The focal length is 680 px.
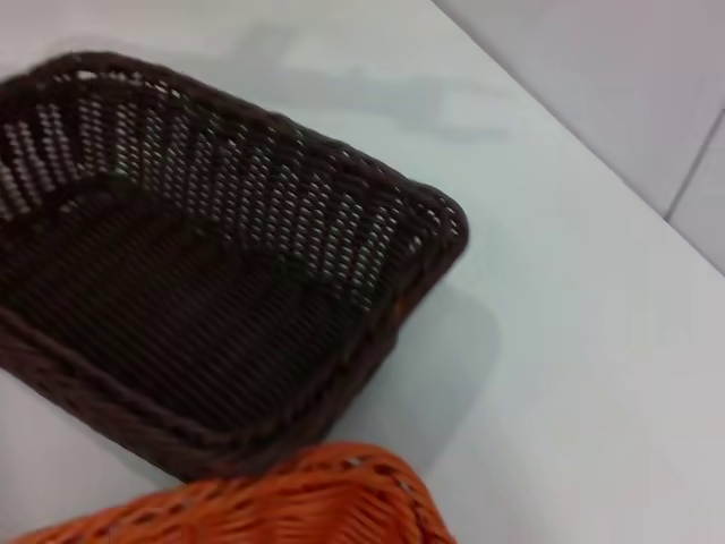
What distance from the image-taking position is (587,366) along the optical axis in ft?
1.507

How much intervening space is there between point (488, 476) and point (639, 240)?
250 mm

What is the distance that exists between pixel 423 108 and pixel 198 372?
34.7cm

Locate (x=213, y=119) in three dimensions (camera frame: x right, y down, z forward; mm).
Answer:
(-103, -102, 455)

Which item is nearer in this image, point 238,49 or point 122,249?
point 122,249

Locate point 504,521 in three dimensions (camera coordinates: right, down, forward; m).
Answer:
(0.074, 0.137, 0.381)

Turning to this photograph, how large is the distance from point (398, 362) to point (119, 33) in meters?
0.465

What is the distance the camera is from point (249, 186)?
466mm

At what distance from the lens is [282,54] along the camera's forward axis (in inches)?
26.89

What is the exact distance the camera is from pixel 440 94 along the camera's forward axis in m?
0.662

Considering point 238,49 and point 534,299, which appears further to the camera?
point 238,49

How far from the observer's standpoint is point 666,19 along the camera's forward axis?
0.516 meters

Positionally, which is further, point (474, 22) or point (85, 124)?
point (474, 22)

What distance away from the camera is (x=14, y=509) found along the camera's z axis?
359 millimetres

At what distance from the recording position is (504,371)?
1.478 ft

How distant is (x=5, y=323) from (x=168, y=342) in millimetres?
112

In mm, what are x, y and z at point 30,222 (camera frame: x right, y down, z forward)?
(-240, -36, 490)

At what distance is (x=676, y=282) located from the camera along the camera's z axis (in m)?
0.517

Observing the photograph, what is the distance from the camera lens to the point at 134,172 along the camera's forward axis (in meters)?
0.509

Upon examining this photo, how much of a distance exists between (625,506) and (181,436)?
255mm

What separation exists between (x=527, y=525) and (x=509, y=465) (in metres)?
0.036
